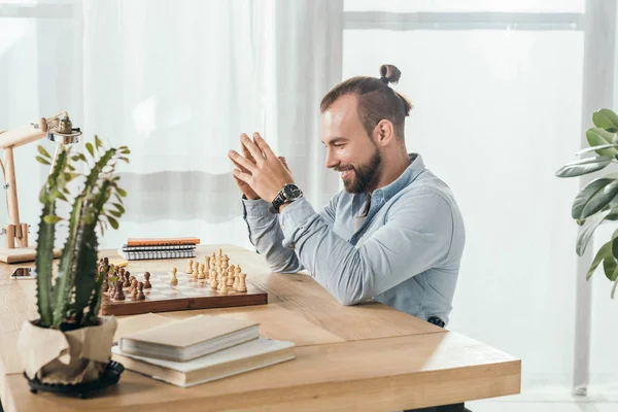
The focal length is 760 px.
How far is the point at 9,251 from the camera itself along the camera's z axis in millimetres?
2344

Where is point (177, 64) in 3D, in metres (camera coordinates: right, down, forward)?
(-0.56, -0.60, 3.24)

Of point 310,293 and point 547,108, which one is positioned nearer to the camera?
point 310,293

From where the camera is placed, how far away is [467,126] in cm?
355

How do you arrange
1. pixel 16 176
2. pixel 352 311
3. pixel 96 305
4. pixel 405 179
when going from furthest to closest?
pixel 16 176 > pixel 405 179 > pixel 352 311 > pixel 96 305

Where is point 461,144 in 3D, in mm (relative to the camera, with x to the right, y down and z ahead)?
(715, -286, 3555)

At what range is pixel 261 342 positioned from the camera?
49.0 inches

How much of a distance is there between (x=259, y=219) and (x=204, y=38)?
1322 millimetres

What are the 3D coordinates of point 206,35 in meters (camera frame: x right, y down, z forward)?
(-0.44, -0.73, 3.26)

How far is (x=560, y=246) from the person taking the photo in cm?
365

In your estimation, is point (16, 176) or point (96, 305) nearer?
point (96, 305)

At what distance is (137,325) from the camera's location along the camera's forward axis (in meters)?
1.44

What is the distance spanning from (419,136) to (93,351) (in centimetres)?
266

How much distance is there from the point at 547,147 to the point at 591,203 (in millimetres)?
1153

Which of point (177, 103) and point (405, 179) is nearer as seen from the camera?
point (405, 179)

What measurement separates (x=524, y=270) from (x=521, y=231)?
7.4 inches

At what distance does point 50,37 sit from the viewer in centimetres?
313

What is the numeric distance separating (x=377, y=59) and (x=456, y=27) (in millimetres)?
414

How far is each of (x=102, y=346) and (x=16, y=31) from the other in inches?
95.7

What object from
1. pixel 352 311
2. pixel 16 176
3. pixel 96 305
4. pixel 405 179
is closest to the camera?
pixel 96 305

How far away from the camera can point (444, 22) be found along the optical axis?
349cm

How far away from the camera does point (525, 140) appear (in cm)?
361

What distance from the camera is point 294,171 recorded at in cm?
338
